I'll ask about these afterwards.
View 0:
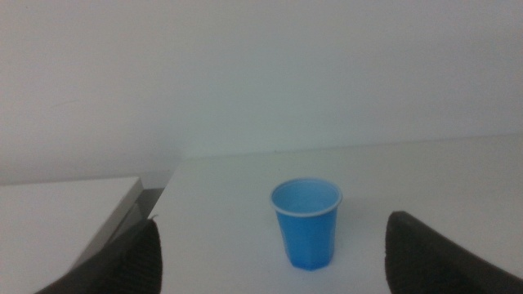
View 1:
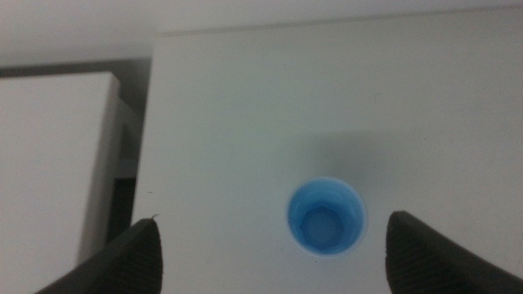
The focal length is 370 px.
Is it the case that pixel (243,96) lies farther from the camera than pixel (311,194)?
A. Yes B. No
A
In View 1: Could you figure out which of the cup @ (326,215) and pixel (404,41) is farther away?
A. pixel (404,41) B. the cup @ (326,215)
A
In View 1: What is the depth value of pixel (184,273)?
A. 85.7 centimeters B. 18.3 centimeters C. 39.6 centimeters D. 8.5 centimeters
C
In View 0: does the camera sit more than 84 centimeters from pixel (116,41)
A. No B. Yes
A
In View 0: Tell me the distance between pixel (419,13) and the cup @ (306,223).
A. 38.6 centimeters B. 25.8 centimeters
A
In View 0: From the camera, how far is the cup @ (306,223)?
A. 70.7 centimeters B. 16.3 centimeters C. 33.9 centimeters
C
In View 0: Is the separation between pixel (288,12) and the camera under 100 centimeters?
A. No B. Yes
B
